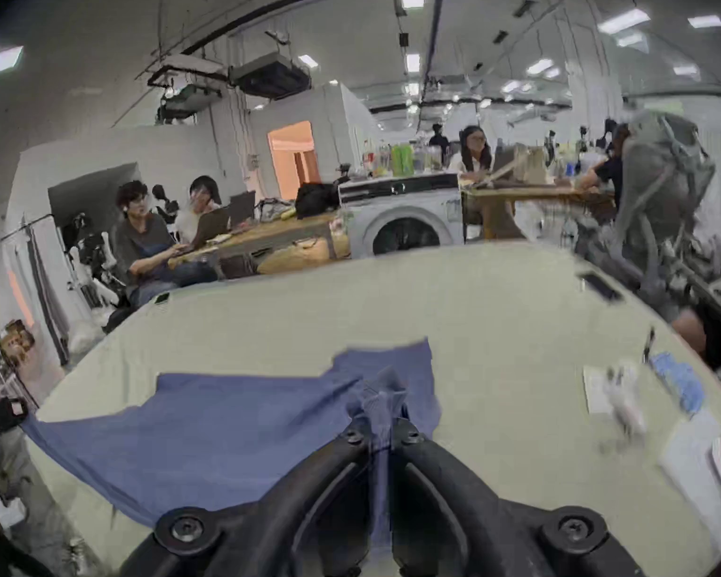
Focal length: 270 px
Q: Is the spot at pixel <348, 168> more remote from the camera than the spot at pixel <378, 248>? True or false?
A: True.
Q: From this vantage point, how far off is the spot at pixel <232, 170> in cm?
A: 537 centimetres.
Q: In this picture, how far from the camera is the spot at pixel <209, 244> in cm?
A: 125 centimetres.
Q: The spot at pixel <256, 223> — depth in cm?
A: 145 centimetres.
